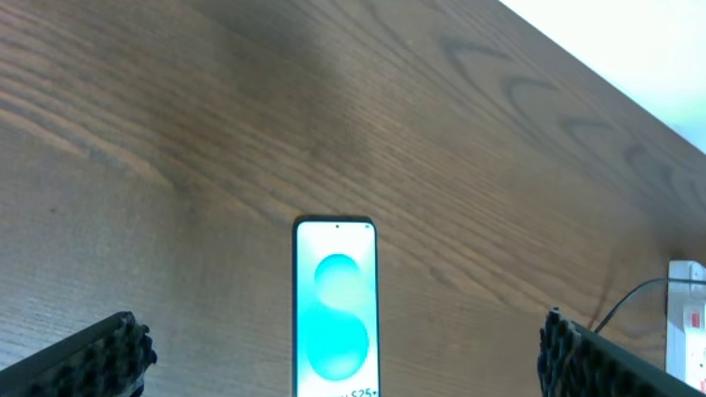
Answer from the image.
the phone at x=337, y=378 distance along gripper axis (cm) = 16
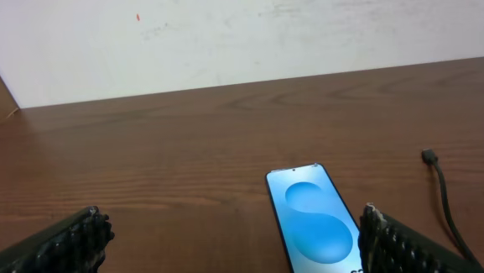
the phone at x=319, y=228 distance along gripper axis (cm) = 12
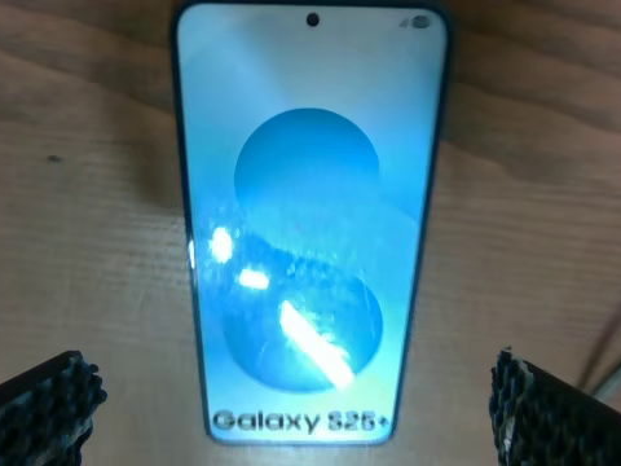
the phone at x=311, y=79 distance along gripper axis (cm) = 5
